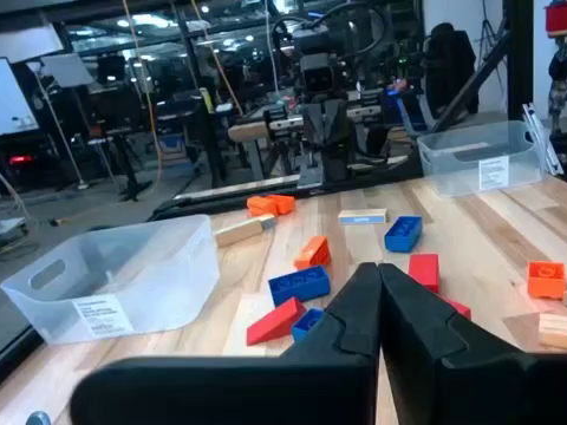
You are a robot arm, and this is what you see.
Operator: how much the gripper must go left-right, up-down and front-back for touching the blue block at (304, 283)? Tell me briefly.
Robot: 1.8 inches left, 5.2 inches down and 8.9 inches forward, gripper frame.
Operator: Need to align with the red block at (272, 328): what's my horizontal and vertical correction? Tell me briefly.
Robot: About 2.7 inches left and 5.9 inches down.
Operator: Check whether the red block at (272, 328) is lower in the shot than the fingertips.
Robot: Yes.
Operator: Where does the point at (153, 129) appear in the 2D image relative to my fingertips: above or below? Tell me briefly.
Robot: In the 2D image, the point at (153, 129) is above the fingertips.
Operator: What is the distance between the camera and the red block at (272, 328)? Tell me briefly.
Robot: About 13.1 inches.
